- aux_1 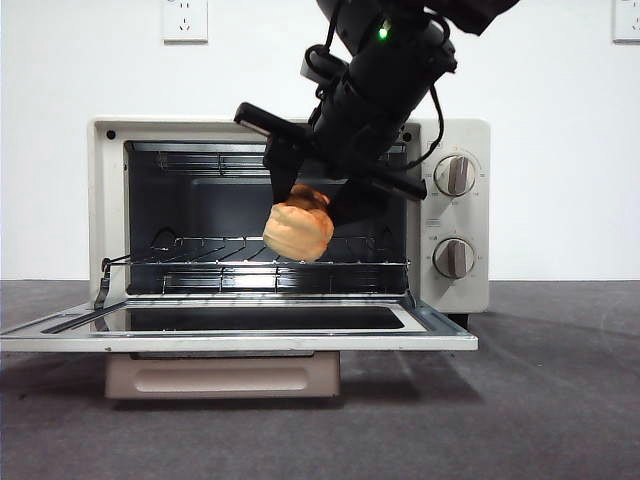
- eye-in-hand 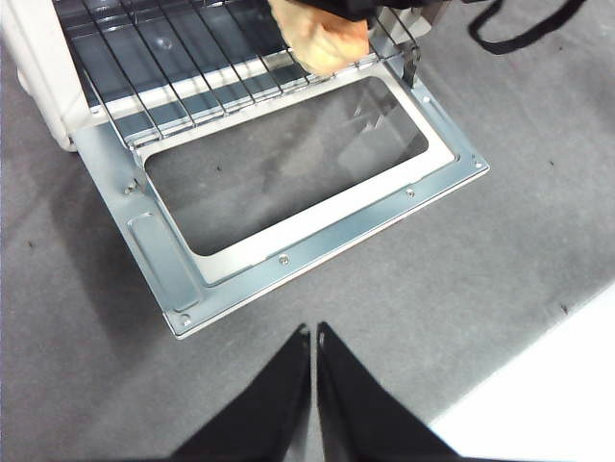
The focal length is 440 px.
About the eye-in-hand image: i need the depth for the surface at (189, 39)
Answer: 15.1 inches
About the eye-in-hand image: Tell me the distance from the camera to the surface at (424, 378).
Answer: 13.2 inches
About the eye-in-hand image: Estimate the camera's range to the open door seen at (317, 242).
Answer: 12.2 inches
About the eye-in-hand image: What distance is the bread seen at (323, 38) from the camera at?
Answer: 11.5 inches
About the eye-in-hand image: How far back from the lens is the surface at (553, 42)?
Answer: 21.4 inches
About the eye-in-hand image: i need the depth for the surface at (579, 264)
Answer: 16.4 inches
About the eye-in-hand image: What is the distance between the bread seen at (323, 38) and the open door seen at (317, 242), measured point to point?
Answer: 5.4 inches
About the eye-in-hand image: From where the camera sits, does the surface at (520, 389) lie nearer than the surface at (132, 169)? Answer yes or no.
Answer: no
